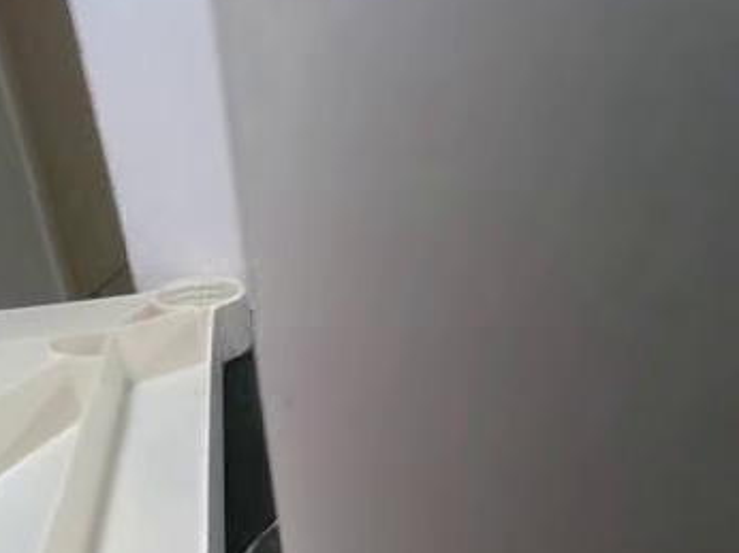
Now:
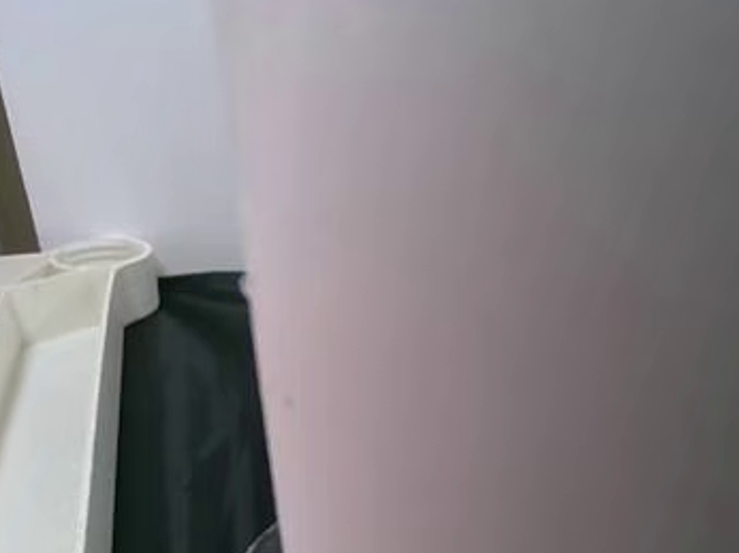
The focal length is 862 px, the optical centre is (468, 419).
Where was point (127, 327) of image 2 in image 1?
[226, 364]
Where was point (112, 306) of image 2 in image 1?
[213, 344]
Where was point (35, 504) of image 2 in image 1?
[151, 542]
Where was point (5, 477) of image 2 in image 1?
[120, 515]
